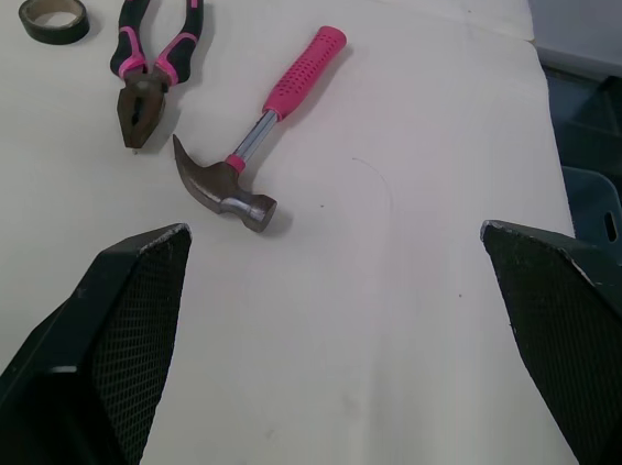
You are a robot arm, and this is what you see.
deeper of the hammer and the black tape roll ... black tape roll
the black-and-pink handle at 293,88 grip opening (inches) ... 0.8
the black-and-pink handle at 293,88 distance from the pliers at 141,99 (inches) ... 3.7
